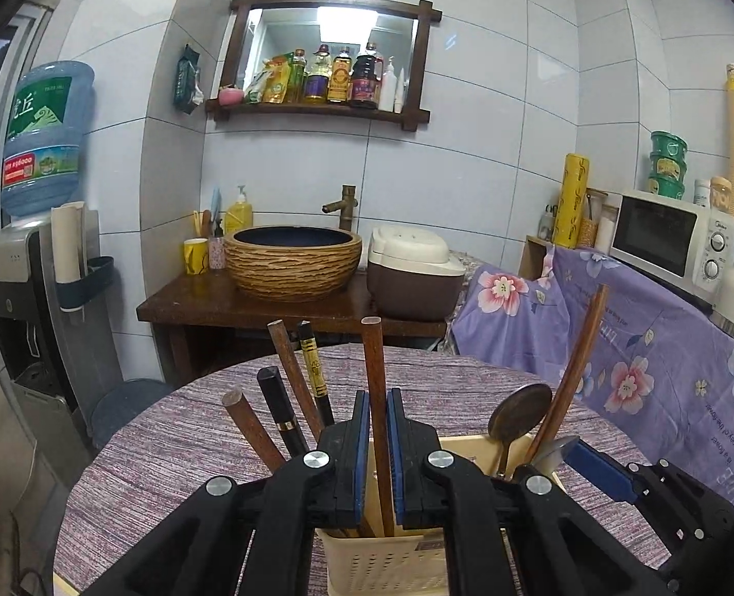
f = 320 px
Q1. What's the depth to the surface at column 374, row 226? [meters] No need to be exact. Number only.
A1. 1.12

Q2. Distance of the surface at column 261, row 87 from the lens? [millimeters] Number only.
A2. 819

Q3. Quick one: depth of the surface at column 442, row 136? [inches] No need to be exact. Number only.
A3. 40

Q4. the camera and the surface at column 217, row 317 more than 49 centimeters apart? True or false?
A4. true

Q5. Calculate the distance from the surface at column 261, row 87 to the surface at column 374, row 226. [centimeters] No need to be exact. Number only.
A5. 64

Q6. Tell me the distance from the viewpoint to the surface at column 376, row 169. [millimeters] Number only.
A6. 1047

